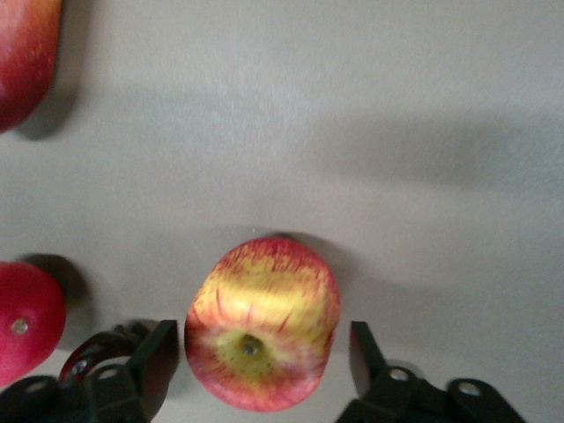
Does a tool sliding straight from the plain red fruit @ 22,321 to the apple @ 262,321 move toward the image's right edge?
yes
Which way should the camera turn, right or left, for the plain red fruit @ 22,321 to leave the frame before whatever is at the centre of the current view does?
right
